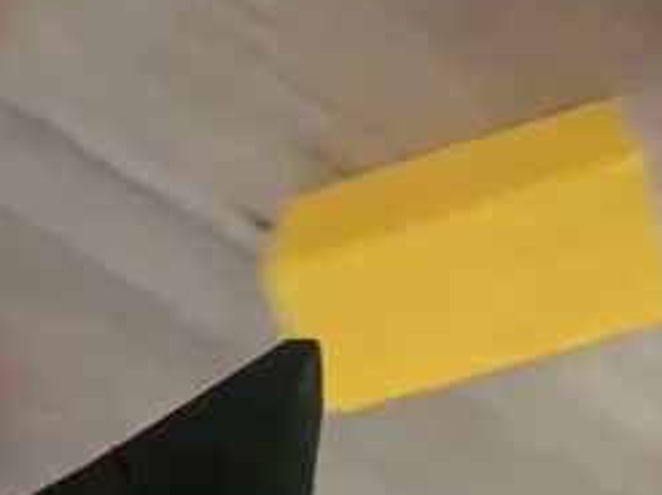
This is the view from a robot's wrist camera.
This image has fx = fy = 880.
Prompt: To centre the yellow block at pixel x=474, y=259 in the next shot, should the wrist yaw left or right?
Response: Right

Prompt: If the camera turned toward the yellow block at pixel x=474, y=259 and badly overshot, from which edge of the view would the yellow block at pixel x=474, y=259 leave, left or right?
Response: Left

